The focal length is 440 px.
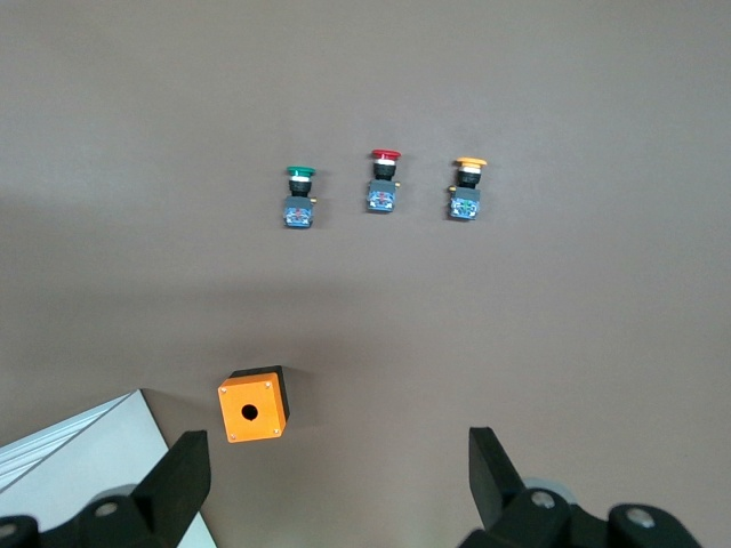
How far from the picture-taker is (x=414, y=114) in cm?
58.1

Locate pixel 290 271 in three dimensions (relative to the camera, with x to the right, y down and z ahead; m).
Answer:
(-0.107, -0.006, 0.611)

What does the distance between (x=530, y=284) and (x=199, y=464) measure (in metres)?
0.54

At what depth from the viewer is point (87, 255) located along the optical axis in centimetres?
61.3

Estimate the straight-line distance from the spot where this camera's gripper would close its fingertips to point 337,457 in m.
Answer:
0.53

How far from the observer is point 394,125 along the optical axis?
1.913 ft

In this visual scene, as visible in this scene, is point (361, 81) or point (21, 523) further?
point (361, 81)

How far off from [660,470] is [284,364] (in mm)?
567

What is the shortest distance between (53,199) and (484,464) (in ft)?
2.25

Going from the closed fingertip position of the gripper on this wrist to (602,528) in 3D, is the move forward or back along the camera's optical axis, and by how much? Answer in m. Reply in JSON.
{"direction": "back", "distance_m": 0.064}

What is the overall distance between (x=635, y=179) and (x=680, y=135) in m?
0.08

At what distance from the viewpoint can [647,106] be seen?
1.879 ft

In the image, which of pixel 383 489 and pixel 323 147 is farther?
pixel 383 489

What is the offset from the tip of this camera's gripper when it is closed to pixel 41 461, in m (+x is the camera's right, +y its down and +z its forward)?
(-0.314, 0.125, 0.271)

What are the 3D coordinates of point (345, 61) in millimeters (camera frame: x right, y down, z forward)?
(-30, -280, 573)

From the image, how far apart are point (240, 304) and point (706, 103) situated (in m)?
0.68

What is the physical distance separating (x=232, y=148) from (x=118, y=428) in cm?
39.1

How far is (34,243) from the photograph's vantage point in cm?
61.1

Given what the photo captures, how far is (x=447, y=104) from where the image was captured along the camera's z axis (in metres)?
0.58

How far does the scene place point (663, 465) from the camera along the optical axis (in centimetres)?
63.6

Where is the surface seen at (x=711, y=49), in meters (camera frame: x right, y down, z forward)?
(0.438, -0.290, 0.562)

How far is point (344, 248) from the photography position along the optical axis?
0.61 m

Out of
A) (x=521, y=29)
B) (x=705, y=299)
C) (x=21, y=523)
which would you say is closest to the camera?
(x=21, y=523)

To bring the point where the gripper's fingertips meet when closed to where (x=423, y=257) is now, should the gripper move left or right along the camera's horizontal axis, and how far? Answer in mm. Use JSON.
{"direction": "right", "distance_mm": 86}

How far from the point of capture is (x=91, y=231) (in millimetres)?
608

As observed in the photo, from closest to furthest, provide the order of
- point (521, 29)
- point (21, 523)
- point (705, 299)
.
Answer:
point (21, 523)
point (521, 29)
point (705, 299)

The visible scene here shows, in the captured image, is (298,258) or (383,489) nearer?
(298,258)
